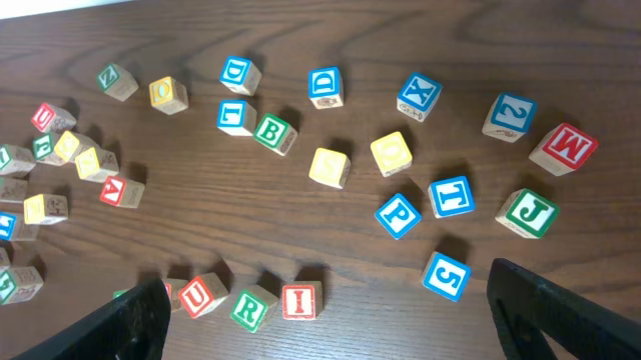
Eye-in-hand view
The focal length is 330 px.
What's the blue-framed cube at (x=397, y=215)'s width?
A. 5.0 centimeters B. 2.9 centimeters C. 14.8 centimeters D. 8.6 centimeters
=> B
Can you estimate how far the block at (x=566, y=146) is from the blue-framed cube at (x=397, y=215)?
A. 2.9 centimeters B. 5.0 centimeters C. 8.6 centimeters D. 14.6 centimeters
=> D
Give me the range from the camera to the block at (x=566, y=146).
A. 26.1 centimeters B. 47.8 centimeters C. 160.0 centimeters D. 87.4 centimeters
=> A
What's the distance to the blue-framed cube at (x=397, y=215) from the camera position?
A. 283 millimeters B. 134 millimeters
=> A
